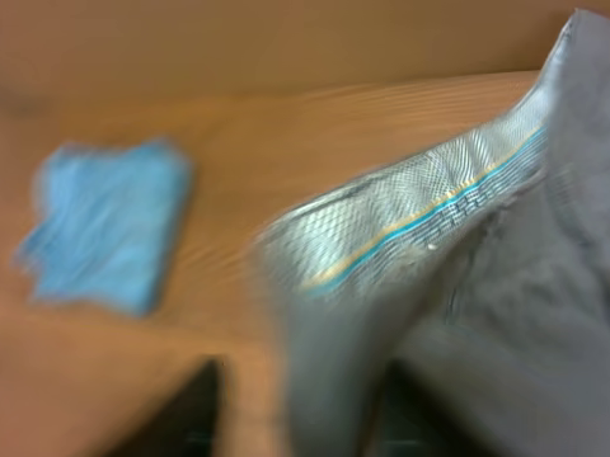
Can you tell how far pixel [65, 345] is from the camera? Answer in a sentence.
Looking through the camera, pixel [65, 345] is about 60.6 cm away.

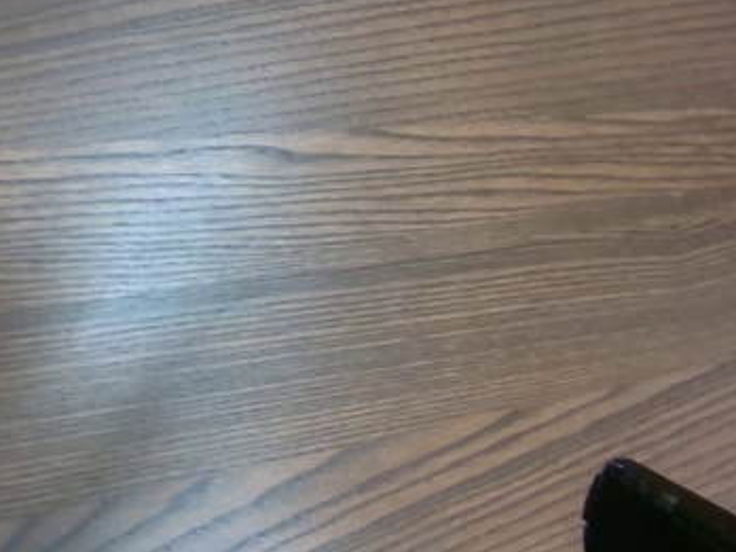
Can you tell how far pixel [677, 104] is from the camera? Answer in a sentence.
Looking through the camera, pixel [677, 104] is about 46.8 cm away.

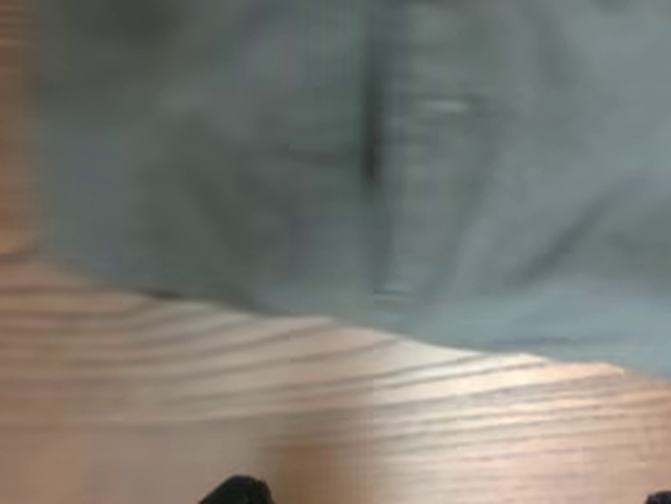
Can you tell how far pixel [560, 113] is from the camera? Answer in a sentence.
Looking through the camera, pixel [560, 113] is about 27.2 cm away.

